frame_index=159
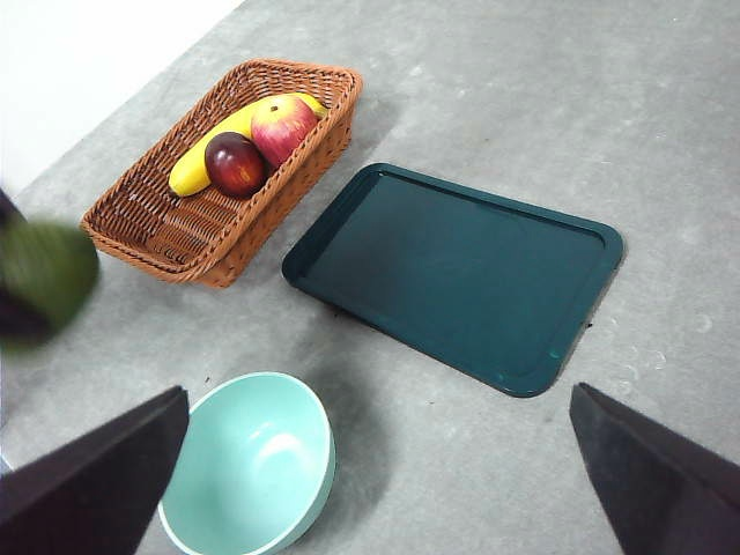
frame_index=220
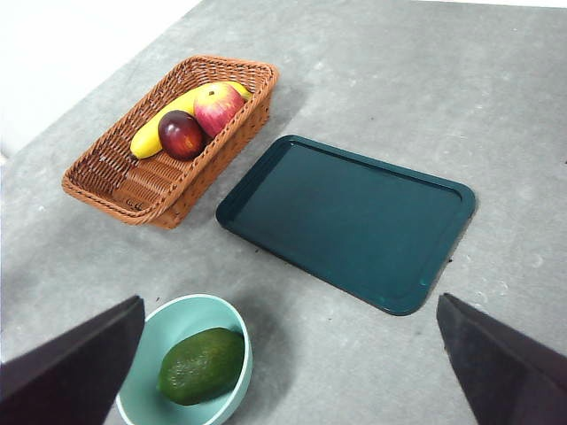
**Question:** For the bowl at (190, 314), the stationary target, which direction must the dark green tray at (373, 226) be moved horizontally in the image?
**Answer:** left

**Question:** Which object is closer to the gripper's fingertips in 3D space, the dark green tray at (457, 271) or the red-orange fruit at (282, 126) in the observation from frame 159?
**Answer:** the dark green tray

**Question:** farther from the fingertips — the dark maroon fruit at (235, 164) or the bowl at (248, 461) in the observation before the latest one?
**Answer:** the dark maroon fruit

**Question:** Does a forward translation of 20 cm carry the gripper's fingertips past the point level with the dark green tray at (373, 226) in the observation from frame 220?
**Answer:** no

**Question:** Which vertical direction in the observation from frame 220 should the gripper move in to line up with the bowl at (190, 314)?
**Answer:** down

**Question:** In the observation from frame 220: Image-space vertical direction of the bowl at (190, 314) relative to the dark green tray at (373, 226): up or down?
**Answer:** down

